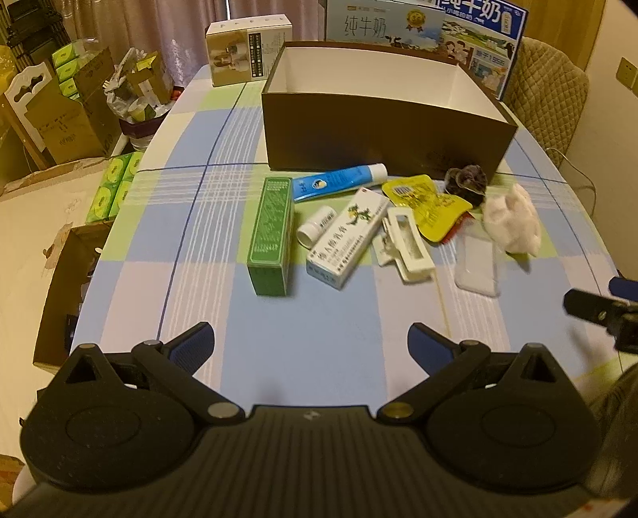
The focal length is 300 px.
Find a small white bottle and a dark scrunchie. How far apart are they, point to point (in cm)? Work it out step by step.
Small white bottle: at (317, 227), depth: about 31.7 cm
Dark scrunchie: at (467, 181), depth: about 35.2 cm
Difference across the image: about 21.3 cm
Depth difference = 35.2 - 31.7 = 3.5 cm
Straight-line distance = sqrt(difference across the image^2 + depth difference^2) = sqrt(21.3^2 + 3.5^2) = 21.6 cm
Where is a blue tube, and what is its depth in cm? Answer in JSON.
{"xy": [339, 181], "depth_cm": 38.0}
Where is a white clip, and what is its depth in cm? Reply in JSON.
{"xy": [407, 243], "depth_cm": 30.4}
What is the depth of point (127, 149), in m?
1.045
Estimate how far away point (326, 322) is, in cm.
28.2
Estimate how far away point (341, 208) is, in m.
0.369
